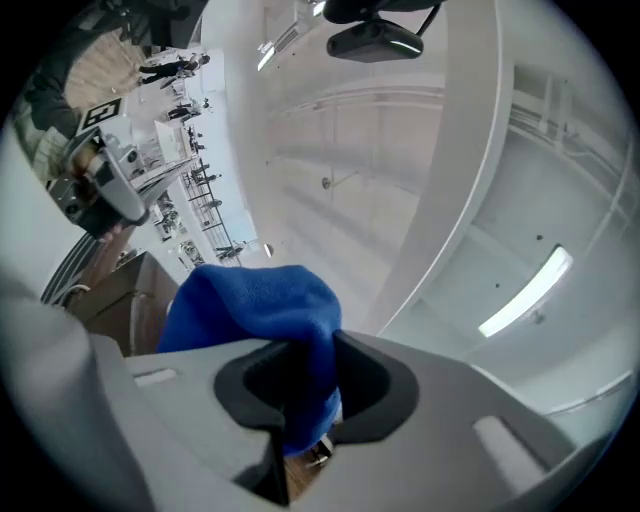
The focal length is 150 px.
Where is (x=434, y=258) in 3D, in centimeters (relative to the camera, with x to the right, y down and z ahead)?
(59.9, 2.0, 68.6)

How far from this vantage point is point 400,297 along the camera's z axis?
99.1cm

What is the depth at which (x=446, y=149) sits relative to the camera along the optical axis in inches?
17.01

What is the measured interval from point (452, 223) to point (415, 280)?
16.37 inches

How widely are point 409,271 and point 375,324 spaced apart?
793 millimetres

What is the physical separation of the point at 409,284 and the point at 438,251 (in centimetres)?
31.0

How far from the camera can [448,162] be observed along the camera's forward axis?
1.483 ft

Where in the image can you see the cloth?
(250, 305)

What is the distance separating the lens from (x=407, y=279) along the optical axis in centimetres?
88.3

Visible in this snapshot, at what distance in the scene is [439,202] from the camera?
22.03 inches

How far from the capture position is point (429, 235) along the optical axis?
66.3 cm

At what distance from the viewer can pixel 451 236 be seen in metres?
0.578

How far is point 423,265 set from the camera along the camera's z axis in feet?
2.478

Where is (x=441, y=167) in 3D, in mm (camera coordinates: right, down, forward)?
(512, -370, 485)
